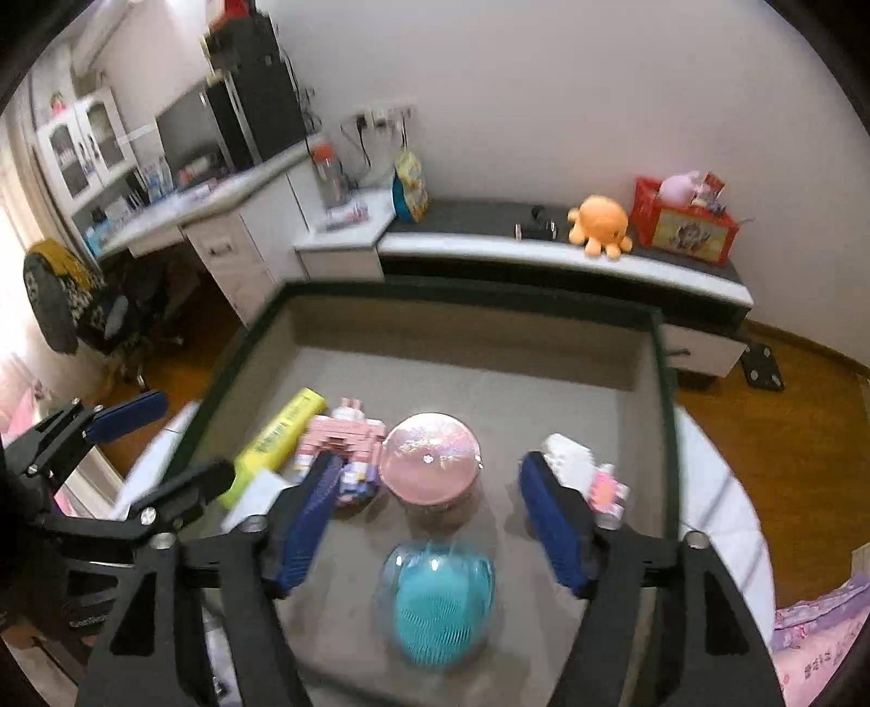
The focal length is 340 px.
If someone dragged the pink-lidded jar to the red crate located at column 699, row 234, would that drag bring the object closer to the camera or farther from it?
farther
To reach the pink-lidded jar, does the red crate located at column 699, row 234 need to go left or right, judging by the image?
left
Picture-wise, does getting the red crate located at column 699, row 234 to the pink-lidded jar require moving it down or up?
down
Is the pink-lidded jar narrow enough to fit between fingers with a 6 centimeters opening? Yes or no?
yes
